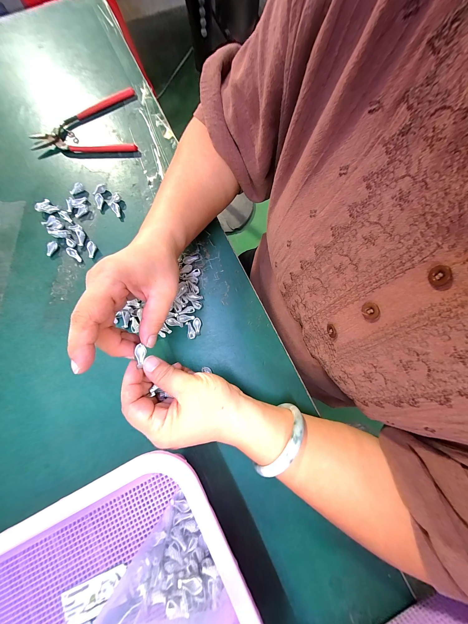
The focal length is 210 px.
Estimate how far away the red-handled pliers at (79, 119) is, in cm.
31.6
